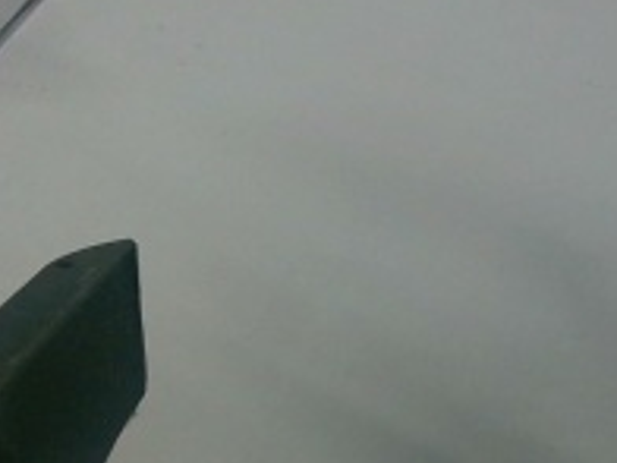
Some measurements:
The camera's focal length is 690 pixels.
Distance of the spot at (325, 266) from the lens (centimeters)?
16.0 centimeters.
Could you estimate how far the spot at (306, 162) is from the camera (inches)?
6.9 inches.
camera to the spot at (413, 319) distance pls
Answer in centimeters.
14.9 centimeters.
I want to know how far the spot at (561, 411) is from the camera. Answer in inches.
5.3 inches.
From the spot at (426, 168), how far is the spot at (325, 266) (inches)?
1.4 inches.
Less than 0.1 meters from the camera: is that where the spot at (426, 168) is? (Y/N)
N.
